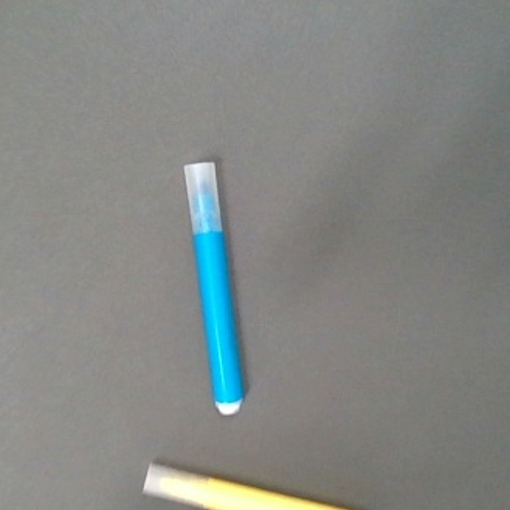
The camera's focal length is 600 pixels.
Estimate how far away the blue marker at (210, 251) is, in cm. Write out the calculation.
Physical size ≈ 13.6 cm
Opposite edges: (199, 163), (231, 415)
Size in the image = √((231 - 199)² + (415 - 163)²) = 254 px
Depth = focal length × physical size / size in the image = 600 × 13.6 / 254 = 32.1 cm
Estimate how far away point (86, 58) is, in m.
0.294
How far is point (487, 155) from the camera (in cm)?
31.3
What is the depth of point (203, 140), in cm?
30.6
